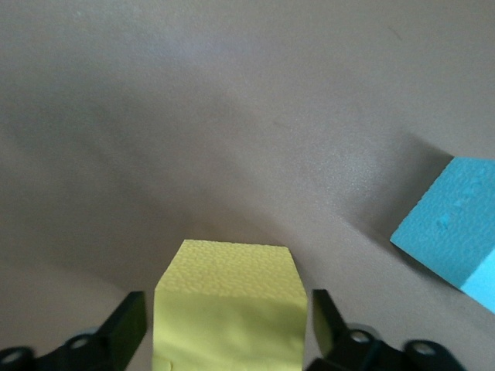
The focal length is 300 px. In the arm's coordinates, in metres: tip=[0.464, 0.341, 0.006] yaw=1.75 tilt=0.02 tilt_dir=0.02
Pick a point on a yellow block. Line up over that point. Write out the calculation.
Yellow block: at (230, 301)
Where the gripper would land: (229, 295)
Gap right in the picture ~ 0.004 m
Gap up in the picture ~ 0.023 m
Picture right, in the arm's axes = (cos(yaw), sin(yaw)) = (cos(1.75), sin(1.75)) = (-0.178, 0.984)
Picture up, in the arm's axes = (-sin(yaw), cos(yaw)) = (-0.984, -0.178)
Move = gap right * picture right + gap up * picture up = 0.004 * (-0.178, 0.984) + 0.023 * (-0.984, -0.178) = (-0.023, 0.000) m
New position = tip + move = (0.464, 0.341) + (-0.023, 0.000) = (0.441, 0.341) m
Distance to move = sqrt((-0.023)**2 + 0.000**2) = 0.023 m
Lined up already (within 0.02 m)? 0.023 >= 0.02, so no
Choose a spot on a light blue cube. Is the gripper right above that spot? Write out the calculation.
Light blue cube: at (447, 232)
Where the gripper would land: (229, 295)
Gap right in the picture ~ 0.103 m
Gap up in the picture ~ 0.040 m
Picture right, in the arm's axes = (cos(yaw), sin(yaw)) = (cos(1.75), sin(1.75)) = (-0.178, 0.984)
Picture up, in the arm's axes = (-sin(yaw), cos(yaw)) = (-0.984, -0.178)
Move = gap right * picture right + gap up * picture up = 0.103 * (-0.178, 0.984) + 0.040 * (-0.984, -0.178) = (-0.058, 0.094) m
New position = tip + move = (0.464, 0.341) + (-0.058, 0.094) = (0.406, 0.435) m
Distance to move = sqrt((-0.058)**2 + 0.094**2) = 0.110 m
Lined up (within 0.02 m)? 0.110 >= 0.02, so no
